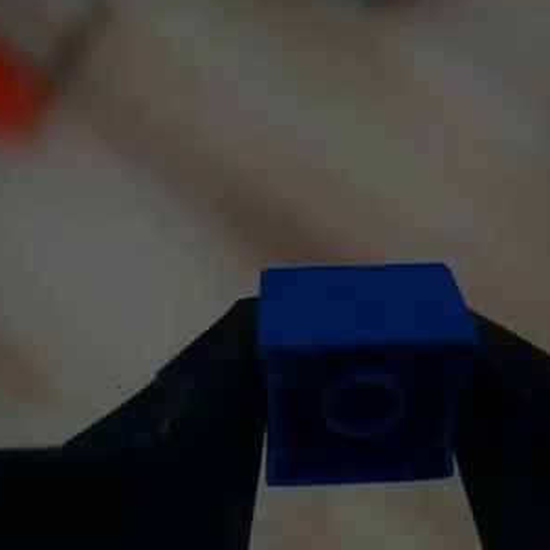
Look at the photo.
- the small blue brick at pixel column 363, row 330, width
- 3.0 centimetres wide.
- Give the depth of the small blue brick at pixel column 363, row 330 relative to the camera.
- It's 8.1 centimetres away.
